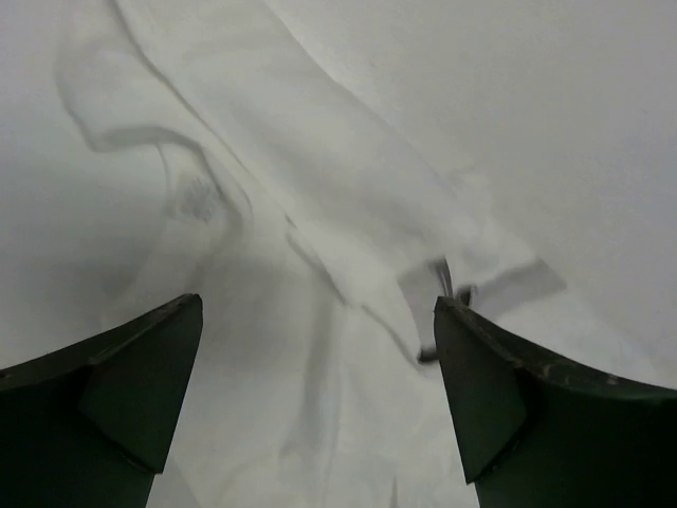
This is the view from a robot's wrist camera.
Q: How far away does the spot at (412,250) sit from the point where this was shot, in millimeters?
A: ~298 millimeters
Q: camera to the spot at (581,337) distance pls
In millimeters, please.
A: ~374 millimeters
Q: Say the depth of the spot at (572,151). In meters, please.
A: ~0.321 meters
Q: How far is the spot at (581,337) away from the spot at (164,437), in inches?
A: ~14.8 inches
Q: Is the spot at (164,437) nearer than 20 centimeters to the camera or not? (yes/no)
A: yes
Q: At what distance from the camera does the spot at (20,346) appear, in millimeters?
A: ~241 millimeters
